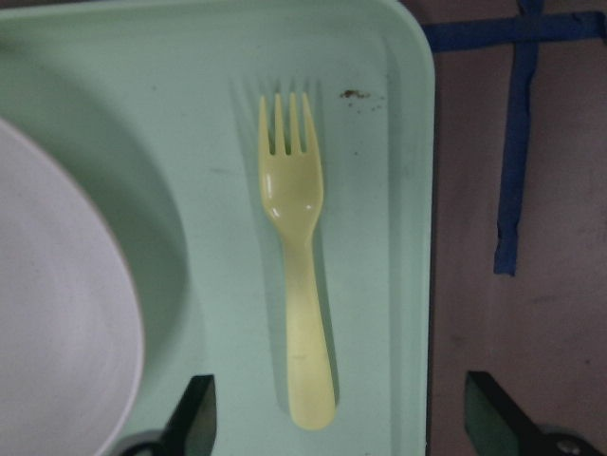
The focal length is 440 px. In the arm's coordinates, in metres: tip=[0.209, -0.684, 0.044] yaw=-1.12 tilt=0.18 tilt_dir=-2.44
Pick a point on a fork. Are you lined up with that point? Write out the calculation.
Fork: pixel (289, 173)
Spot straight below the gripper: (327, 327)
Offset right in the image ≈ -0.014 m
Offset up in the image ≈ 0.074 m
Image right, in the arm's axes = (cos(yaw), sin(yaw)) = (cos(-1.12), sin(-1.12)) = (0.436, -0.900)
Image up, in the arm's axes = (-sin(yaw), cos(yaw)) = (0.900, 0.436)
Move = offset right × image right + offset up × image up = -0.014 × (0.436, -0.900) + 0.074 × (0.900, 0.436) = (0.060, 0.045) m
Target = tip + move = (0.209, -0.684) + (0.060, 0.045) = (0.269, -0.639) m
Distance to move = √(0.060² + 0.045²) = 0.075 m
Lined up (within 0.02 m)? 0.075 ≥ 0.02, so no
